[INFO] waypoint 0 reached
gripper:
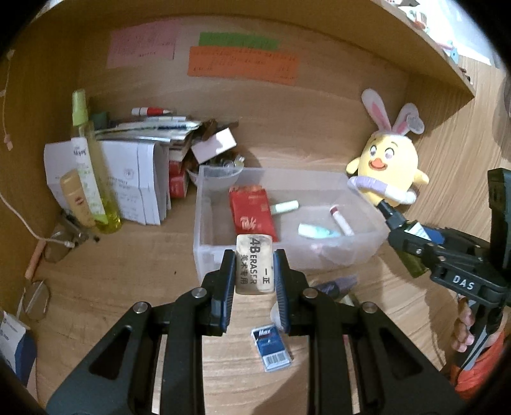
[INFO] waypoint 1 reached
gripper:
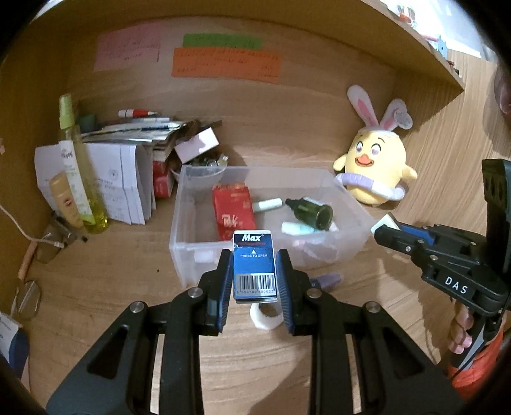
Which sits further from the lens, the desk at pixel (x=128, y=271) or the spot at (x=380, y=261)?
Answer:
The spot at (x=380, y=261)
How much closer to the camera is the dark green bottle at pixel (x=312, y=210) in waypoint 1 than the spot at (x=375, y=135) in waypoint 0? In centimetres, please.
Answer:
7.3 cm
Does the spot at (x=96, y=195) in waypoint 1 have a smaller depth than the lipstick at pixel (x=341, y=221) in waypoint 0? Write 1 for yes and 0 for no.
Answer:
1
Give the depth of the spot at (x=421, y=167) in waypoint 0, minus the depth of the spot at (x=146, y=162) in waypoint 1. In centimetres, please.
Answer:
8.5 cm
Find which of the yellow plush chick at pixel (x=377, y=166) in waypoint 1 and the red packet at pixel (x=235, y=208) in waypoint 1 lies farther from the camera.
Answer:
The yellow plush chick
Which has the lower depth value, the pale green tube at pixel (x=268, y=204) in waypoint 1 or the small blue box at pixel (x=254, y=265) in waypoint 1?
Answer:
The small blue box
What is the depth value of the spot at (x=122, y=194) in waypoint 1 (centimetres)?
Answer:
24.0 cm
